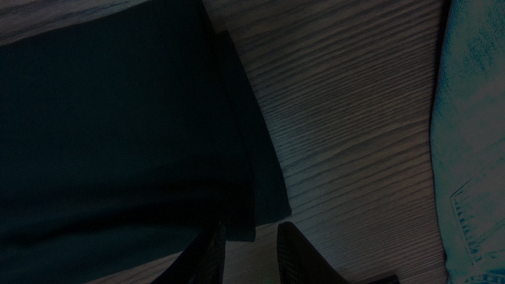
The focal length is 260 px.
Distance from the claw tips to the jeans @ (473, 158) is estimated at 0.209 meters.
